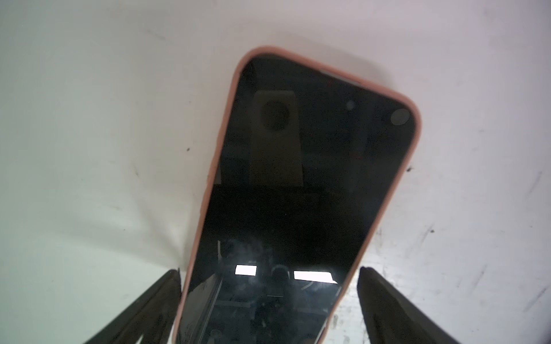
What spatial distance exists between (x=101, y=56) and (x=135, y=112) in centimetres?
2.3

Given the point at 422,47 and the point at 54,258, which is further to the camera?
the point at 54,258

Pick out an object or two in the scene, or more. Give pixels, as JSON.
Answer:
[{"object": "phone", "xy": [298, 178]}]

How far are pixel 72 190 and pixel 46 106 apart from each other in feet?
0.120

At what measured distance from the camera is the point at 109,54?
0.079m

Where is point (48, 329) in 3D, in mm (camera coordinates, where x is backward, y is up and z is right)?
(-114, -88, -131)

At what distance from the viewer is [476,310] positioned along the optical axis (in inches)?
4.24

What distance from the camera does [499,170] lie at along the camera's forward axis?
89 millimetres

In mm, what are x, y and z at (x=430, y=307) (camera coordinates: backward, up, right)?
(-108, -72, 89)

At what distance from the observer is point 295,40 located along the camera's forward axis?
3.06 inches

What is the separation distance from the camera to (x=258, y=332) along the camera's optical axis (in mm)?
102

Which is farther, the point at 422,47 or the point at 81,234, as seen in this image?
the point at 81,234

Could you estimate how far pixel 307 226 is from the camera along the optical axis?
8.8cm

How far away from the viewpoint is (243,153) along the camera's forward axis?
0.080 metres

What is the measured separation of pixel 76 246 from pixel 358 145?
0.146 m

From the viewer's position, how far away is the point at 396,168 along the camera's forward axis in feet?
0.260

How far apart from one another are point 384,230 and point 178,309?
11.0 cm
